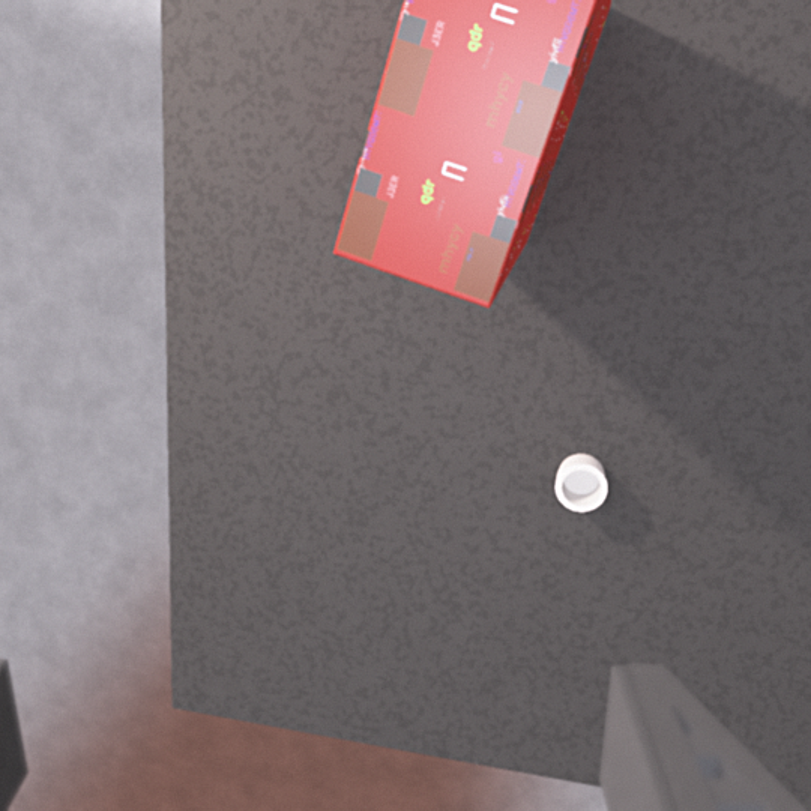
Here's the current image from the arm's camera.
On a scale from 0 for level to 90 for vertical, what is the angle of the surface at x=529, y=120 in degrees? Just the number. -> 0
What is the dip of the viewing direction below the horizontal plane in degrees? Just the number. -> 70
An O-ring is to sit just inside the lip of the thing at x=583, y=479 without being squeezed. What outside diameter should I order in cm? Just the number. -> 2.6
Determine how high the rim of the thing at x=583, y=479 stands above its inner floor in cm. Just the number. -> 1.9
